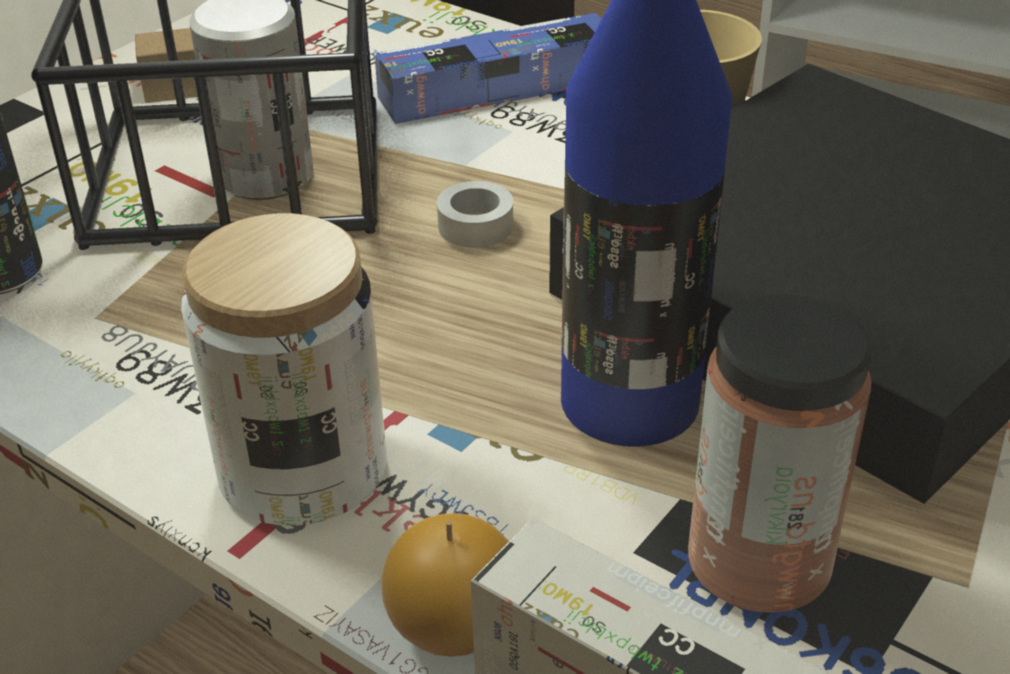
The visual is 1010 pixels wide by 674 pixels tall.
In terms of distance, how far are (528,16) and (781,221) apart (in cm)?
92.8

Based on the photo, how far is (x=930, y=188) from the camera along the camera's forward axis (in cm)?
77.5

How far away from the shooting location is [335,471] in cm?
62.8

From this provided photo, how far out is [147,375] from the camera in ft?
2.43

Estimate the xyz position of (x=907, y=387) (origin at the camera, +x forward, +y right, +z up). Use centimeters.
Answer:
(63.6, 19.5, -2.4)

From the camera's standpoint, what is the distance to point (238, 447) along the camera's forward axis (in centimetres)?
61.5

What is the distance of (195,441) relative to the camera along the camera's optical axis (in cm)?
69.7

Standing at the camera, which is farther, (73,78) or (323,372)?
(73,78)

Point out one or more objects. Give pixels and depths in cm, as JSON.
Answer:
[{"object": "can", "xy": [252, 95], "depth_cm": 82.9}]

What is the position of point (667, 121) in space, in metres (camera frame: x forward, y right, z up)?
(0.572, 0.071, 0.094)

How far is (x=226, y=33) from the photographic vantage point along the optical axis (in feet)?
2.64

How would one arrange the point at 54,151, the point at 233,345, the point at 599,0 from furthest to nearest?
the point at 599,0, the point at 54,151, the point at 233,345

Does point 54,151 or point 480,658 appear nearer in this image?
point 480,658

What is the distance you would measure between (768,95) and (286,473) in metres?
0.43

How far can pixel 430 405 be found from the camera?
0.72m

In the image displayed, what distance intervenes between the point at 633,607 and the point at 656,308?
181mm

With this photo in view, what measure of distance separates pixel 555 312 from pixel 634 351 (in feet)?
0.45

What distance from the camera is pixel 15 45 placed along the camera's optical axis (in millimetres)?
983
